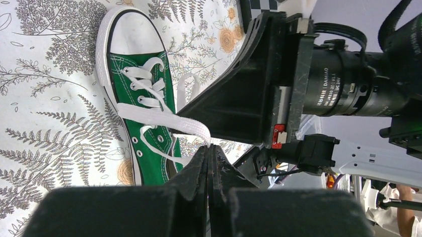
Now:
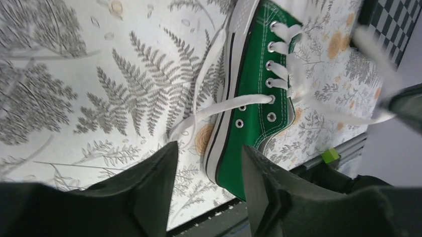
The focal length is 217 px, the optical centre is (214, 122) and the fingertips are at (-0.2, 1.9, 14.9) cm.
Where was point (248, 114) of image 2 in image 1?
[141, 144]
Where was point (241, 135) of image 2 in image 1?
[145, 161]
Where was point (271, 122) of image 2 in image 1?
[162, 142]
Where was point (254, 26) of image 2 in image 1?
[113, 77]
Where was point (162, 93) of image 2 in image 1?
[63, 158]
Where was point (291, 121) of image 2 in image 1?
[172, 137]
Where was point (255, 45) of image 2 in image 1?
[121, 90]
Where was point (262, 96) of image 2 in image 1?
[145, 126]
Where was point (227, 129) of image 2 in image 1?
[136, 159]
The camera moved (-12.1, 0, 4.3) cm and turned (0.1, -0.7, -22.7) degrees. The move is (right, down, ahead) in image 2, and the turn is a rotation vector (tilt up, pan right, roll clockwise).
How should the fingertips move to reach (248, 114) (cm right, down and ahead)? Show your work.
Same point in image 1: (141, 144)
Lens distortion: small
Without the rotation = (141, 144) rotated by (-0.1, 0.7, 22.7) degrees = (141, 115)
Parallax in x = 141 - 248 = -107 px
Pixels from centre = 141 - 214 = -73 px
Depth = (focal length · move right - pixels from centre · move ahead) / parallax = (217 · (-12.1) - (-73) · 4.3) / (-107) = (-2625.7 - (-313.9)) / (-107) = -2311.8 / (-107) = 21.6 cm
Right of the camera = (x - centre x) · depth / focal length = (248 - 214) · 21.6 / 217 = 3.4 cm
Down from the camera = (y - centre y) · depth / focal length = (114 - 122) · 21.6 / 217 = -0.8 cm
From the fingertips = (right, down, depth) - fingertips = (3.4, -0.8, 21.6) - (-0.2, 1.9, 14.9) = (3.6, -2.7, 6.7) cm
Between the fingers? no
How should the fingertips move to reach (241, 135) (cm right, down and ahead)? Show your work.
Same point in image 1: (145, 161)
Lens distortion: small
Without the rotation = (145, 161) rotated by (-0.1, 0.7, 22.7) degrees = (138, 132)
Parallax in x = 138 - 241 = -103 px
Pixels from centre = 138 - 214 = -76 px
Depth = (focal length · move right - pixels from centre · move ahead) / parallax = (217 · (-12.1) - (-76) · 4.3) / (-103) = (-2625.7 - (-326.8)) / (-103) = -2298.9 / (-103) = 22.3 cm
Right of the camera = (x - centre x) · depth / focal length = (241 - 214) · 22.3 / 217 = 2.8 cm
Down from the camera = (y - centre y) · depth / focal length = (135 - 122) · 22.3 / 217 = 1.3 cm
From the fingertips = (right, down, depth) - fingertips = (2.8, 1.3, 22.3) - (-0.2, 1.9, 14.9) = (3.0, -0.6, 7.4) cm
Between the fingers? no
